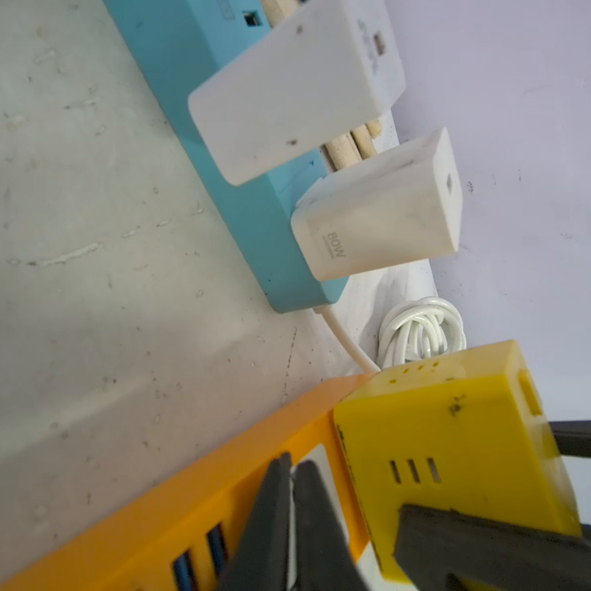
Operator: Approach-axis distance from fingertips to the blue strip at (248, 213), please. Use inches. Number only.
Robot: 3.0
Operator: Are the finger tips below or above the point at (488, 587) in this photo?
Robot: above
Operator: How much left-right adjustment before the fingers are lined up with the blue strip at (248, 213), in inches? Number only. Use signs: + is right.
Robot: -0.8
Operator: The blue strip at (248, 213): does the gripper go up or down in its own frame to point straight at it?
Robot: up
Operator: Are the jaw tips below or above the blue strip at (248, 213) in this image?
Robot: below
